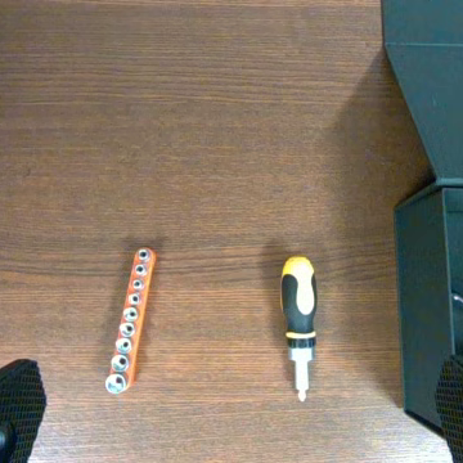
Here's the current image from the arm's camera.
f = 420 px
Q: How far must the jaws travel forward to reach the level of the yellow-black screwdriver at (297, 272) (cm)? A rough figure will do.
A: 23 centimeters
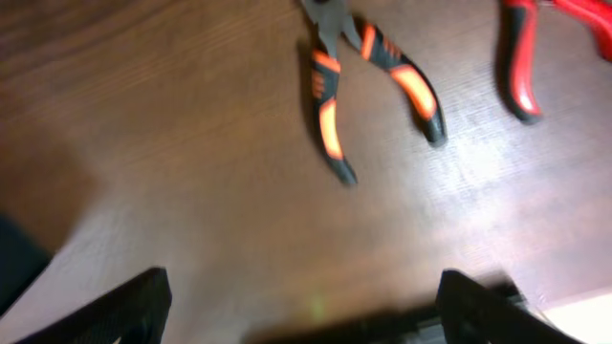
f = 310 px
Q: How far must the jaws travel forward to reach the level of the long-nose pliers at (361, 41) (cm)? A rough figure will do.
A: 12 centimeters
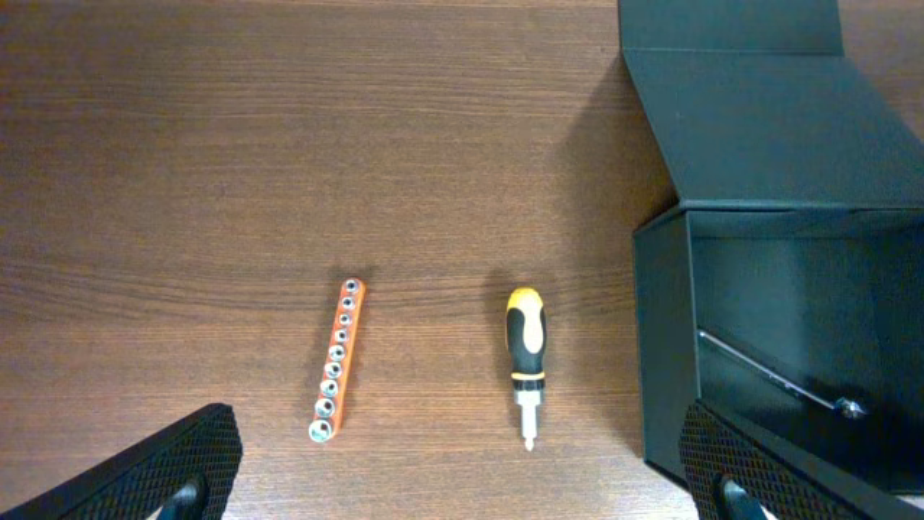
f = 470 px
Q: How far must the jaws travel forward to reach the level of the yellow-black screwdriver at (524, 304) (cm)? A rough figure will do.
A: 23 centimeters
